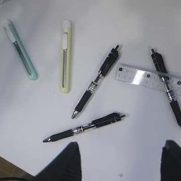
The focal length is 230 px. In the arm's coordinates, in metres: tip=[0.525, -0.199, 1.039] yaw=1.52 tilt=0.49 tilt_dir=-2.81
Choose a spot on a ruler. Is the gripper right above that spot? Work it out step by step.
Ruler: pixel (165, 83)
Where the gripper would land: (147, 119)
Offset right in the picture ≈ 0.029 m
Offset up in the picture ≈ 0.059 m
Picture right, in the arm's axes = (cos(yaw), sin(yaw)) = (cos(1.52), sin(1.52)) = (0.051, 0.999)
Picture up, in the arm's axes = (-sin(yaw), cos(yaw)) = (-0.999, 0.051)
Move = offset right × picture right + offset up × picture up = 0.029 × (0.051, 0.999) + 0.059 × (-0.999, 0.051) = (-0.057, 0.032) m
Goal = tip + move = (0.525, -0.199) + (-0.057, 0.032) = (0.468, -0.167) m
Distance to move = √((-0.057)² + 0.032²) = 0.065 m
Lined up (within 0.02 m)? 0.065 ≥ 0.02, so no
